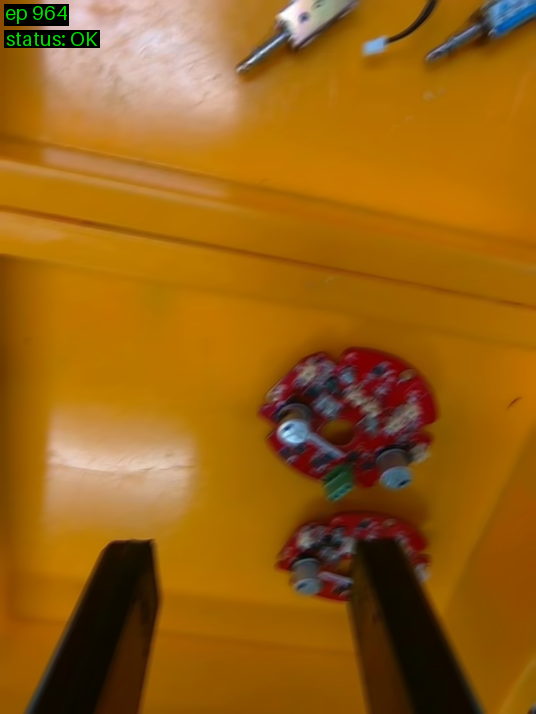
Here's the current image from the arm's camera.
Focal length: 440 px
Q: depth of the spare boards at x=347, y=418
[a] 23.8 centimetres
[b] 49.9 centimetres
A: a
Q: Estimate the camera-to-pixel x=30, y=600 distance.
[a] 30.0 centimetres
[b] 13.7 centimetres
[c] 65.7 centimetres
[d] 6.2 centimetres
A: a
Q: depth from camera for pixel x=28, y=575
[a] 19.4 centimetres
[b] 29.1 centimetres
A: b
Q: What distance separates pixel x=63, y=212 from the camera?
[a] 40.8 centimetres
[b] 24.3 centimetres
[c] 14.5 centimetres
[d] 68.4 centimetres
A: c
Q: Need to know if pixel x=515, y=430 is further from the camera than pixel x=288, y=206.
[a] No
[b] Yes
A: b
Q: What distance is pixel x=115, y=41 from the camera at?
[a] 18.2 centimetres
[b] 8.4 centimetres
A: a
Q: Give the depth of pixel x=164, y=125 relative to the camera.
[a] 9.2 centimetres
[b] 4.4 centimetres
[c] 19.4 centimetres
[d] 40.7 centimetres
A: c
